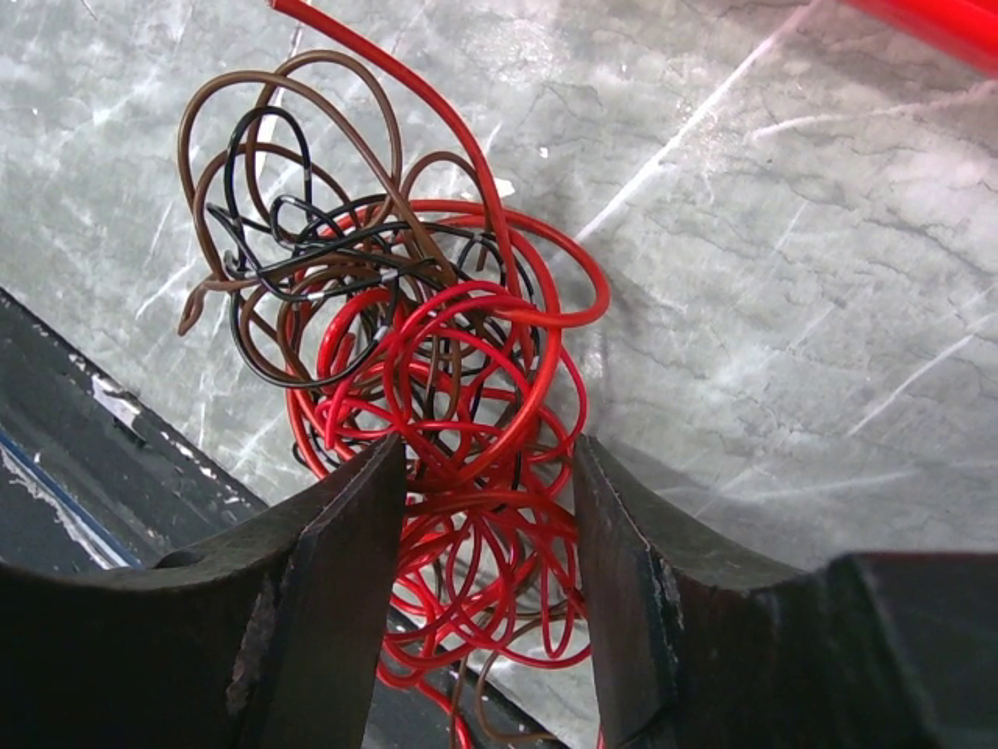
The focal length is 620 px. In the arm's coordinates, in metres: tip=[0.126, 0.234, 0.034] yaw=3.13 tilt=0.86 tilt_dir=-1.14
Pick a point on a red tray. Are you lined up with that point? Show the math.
Red tray: at (961, 27)
Where the gripper would land, going straight down: (488, 447)
Offset right in the image ≈ 0.089 m
Offset up in the image ≈ 0.078 m
Image right, in the arm's axes = (cos(yaw), sin(yaw)) = (cos(3.13), sin(3.13)) = (-1.000, 0.012)
Image up, in the arm's axes = (-sin(yaw), cos(yaw)) = (-0.012, -1.000)
Move = offset right × image right + offset up × image up = 0.089 × (-1.000, 0.012) + 0.078 × (-0.012, -1.000) = (-0.090, -0.077) m
New position = tip + move = (0.126, 0.234) + (-0.090, -0.077) = (0.036, 0.157) m
Length of the move = √((-0.090)² + (-0.077)²) = 0.118 m
Lined up (within 0.02 m)? 0.118 ≥ 0.02, so no
